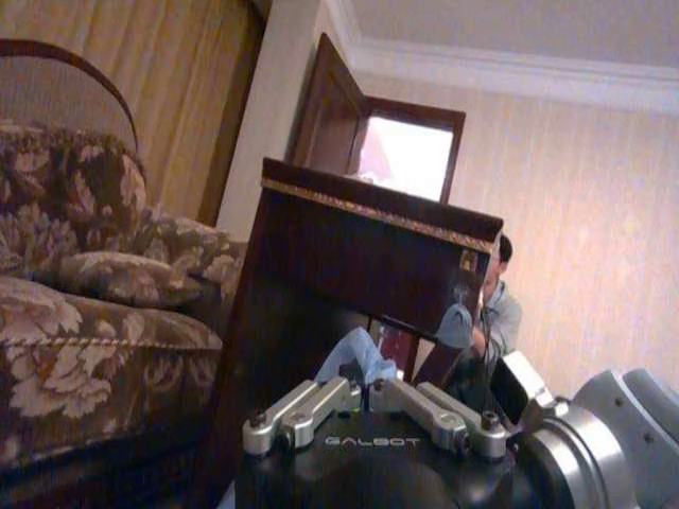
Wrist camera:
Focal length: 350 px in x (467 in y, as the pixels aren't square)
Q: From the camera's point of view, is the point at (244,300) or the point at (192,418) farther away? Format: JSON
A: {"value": "point at (192,418)"}
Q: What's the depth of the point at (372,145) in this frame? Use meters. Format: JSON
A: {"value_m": 3.37}
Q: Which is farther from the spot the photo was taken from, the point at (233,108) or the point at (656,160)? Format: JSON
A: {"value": "point at (233,108)"}
